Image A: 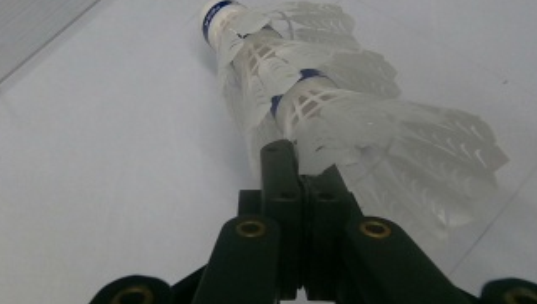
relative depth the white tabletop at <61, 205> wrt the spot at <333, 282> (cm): 9.7
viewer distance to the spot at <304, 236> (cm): 8.2
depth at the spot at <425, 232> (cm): 11.8
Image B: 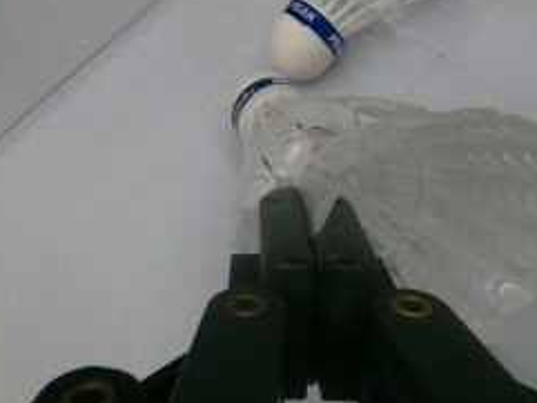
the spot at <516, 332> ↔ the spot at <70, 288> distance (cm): 14.5
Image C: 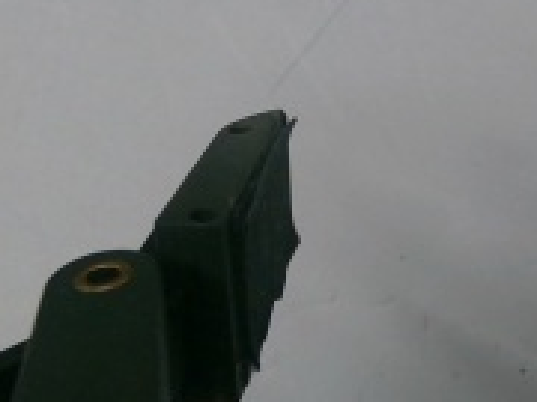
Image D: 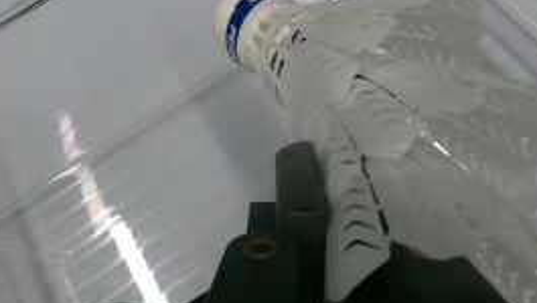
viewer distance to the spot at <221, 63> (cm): 20.4
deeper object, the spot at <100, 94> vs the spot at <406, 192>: spot at <100, 94>
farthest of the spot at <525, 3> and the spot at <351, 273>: spot at <525, 3>
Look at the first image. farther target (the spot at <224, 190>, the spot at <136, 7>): spot at <136, 7>
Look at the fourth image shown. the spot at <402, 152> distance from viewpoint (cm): 9.2
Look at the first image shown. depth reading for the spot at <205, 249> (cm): 15.6
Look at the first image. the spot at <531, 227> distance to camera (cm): 13.8
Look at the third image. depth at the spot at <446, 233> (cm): 15.3
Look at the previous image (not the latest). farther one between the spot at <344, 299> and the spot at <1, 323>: spot at <1, 323>
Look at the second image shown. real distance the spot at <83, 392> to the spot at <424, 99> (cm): 15.4
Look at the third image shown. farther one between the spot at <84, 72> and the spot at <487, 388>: spot at <84, 72>
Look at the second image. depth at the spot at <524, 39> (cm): 17.8
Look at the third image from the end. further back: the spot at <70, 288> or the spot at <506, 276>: spot at <70, 288>
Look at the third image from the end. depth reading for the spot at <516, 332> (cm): 13.1
